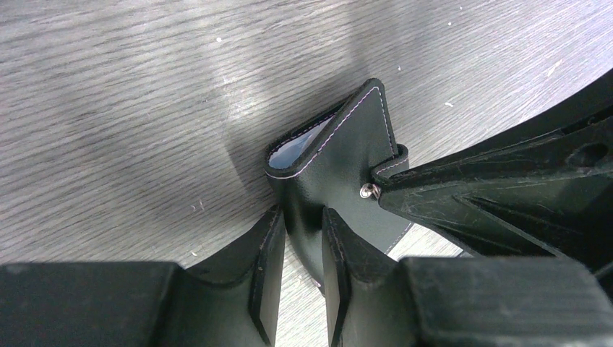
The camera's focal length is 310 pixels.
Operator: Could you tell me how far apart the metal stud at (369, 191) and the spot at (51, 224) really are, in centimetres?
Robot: 12.7
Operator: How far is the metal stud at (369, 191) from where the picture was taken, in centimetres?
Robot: 15.7
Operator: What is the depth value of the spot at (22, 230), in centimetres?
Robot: 9.4
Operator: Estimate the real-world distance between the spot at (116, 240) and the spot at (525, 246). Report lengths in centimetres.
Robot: 15.6
